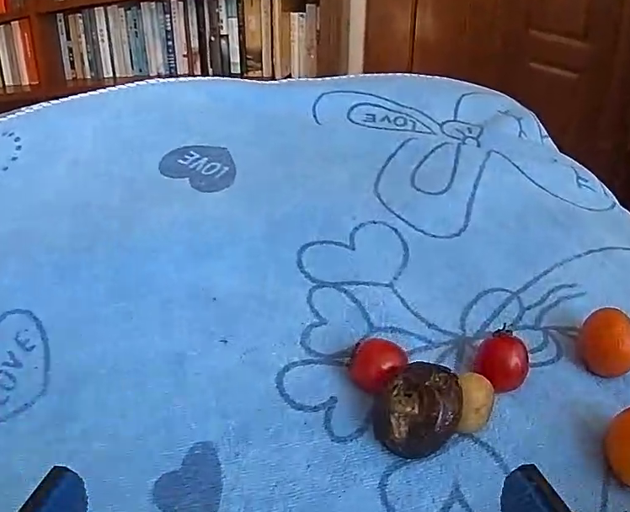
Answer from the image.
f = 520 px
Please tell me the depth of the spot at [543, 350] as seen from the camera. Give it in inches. 10.7 inches
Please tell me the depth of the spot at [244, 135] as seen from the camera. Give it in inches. 18.3 inches
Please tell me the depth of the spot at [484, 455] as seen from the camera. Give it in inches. 8.5 inches
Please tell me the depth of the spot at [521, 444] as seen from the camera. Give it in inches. 8.7 inches
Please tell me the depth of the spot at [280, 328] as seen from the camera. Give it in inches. 10.8 inches
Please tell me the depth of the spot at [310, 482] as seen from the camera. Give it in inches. 8.0 inches
